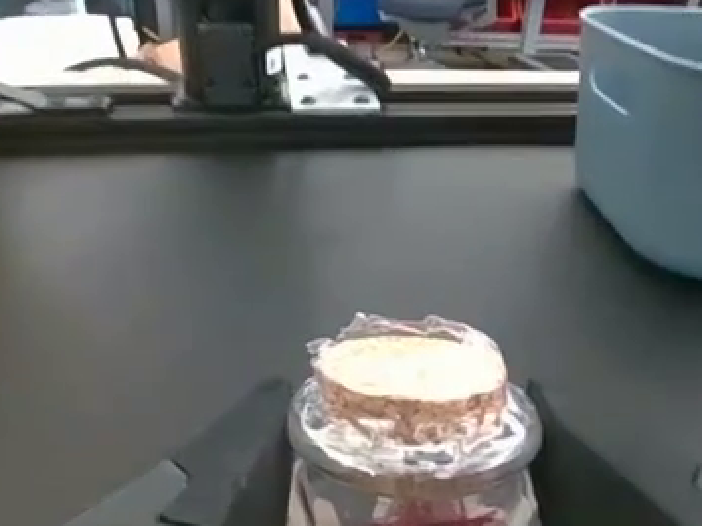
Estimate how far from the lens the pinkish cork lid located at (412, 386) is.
It's 8.4 cm away.
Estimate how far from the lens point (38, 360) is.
It's 19.3 cm away.
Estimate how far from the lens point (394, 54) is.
It's 323.5 cm away.
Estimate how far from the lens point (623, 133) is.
It's 24.9 cm away.
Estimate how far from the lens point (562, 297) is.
It's 23.1 cm away.
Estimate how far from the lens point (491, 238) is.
It's 27.0 cm away.
